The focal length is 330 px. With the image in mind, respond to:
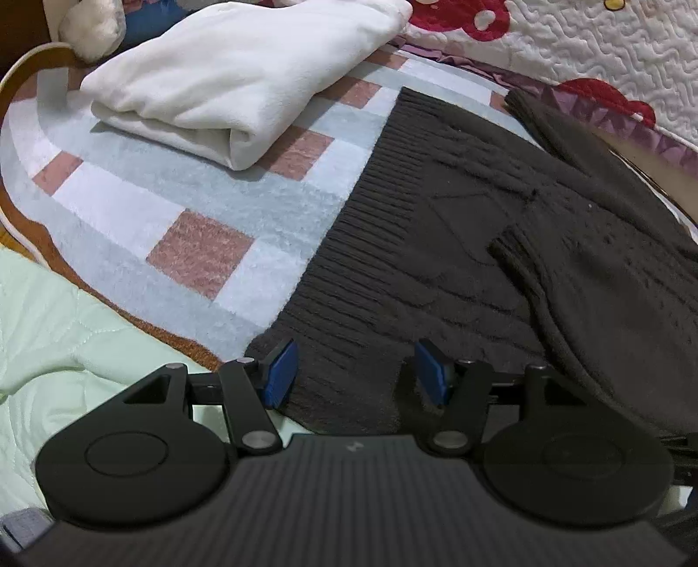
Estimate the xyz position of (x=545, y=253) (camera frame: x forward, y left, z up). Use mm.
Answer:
(213, -144, 13)

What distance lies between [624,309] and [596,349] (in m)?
0.076

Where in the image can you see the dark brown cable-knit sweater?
(458, 244)

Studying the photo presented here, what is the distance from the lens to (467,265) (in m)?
0.226

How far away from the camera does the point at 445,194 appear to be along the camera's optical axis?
260 mm

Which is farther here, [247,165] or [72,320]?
[247,165]

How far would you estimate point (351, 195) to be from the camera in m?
0.250

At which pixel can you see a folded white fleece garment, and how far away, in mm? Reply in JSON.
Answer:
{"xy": [236, 74], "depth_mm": 225}

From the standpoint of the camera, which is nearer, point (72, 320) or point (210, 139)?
point (72, 320)

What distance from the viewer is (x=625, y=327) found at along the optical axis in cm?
20.9

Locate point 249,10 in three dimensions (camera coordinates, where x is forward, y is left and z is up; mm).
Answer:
(311, 134, 341)

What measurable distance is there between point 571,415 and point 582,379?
0.164 m

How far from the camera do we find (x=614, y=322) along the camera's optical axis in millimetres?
208

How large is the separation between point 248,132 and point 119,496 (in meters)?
0.237

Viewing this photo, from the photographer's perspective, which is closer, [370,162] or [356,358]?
[356,358]

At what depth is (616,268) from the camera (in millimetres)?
227

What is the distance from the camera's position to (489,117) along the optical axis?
36.3 centimetres

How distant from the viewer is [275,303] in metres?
0.207

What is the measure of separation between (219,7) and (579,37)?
0.533m
